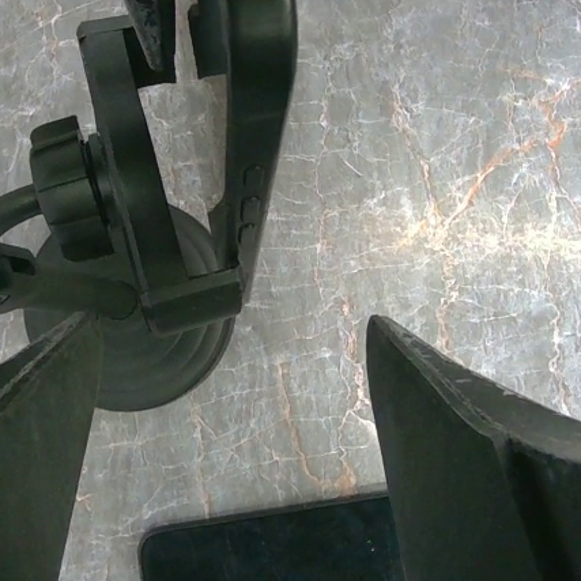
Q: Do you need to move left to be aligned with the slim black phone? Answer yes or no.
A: no
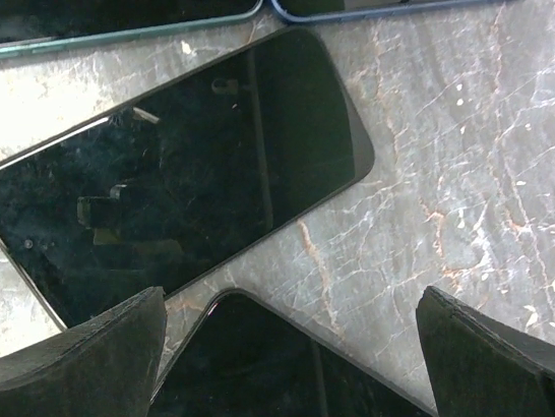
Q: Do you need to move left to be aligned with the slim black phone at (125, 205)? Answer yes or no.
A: yes
